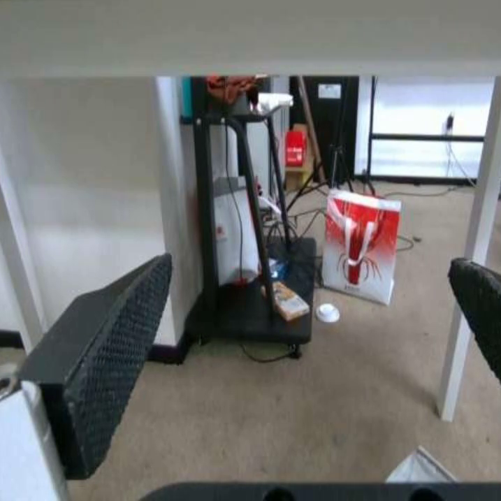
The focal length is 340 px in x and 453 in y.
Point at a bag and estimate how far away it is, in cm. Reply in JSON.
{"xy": [362, 222], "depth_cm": 130.9}
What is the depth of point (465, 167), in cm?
275.0
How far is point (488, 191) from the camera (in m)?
0.703
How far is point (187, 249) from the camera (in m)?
1.126
